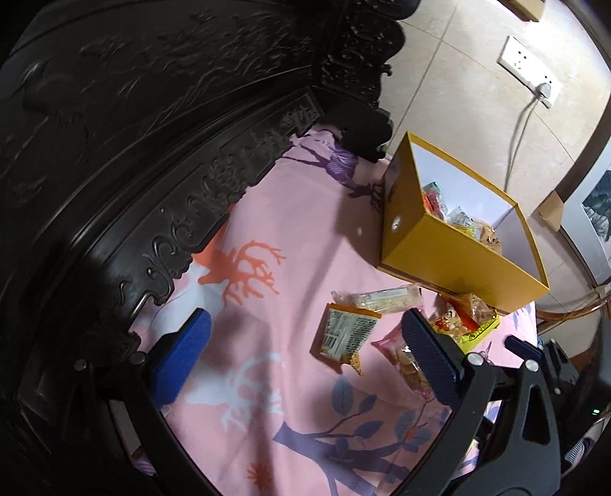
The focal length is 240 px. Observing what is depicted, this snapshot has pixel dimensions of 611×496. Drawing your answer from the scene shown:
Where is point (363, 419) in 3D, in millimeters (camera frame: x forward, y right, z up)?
(196, 63, -191)

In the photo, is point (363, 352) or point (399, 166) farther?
point (399, 166)

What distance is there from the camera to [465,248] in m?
0.23

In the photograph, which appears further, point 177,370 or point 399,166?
point 399,166

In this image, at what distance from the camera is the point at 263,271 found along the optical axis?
0.26 metres

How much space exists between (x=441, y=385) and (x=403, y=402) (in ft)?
0.69

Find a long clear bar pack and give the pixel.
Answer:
(382, 300)

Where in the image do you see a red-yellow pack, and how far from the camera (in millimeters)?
(463, 318), 274 millimeters

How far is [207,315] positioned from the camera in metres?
0.11

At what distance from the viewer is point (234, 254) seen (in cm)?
25.5

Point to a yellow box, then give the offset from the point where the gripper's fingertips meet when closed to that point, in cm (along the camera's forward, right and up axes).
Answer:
[451, 255], offset (12.0, 18.1, 1.9)

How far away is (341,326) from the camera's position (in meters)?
0.23

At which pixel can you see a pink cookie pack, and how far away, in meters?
(404,362), 0.230 meters

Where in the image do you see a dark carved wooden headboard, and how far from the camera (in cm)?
(152, 133), 13.9 cm

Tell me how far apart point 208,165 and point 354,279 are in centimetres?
22.1

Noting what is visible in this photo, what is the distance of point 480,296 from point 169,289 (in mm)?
415

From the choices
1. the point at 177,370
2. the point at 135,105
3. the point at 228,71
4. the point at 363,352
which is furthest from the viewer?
the point at 363,352

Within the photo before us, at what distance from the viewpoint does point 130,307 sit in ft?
0.47

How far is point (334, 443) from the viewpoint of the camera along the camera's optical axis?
0.575 ft

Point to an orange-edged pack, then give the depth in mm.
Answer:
(343, 336), 225 mm

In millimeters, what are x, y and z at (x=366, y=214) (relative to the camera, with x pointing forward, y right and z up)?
(373, 100, 46)

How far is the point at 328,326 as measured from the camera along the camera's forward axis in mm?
239

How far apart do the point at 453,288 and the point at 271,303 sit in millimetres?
263
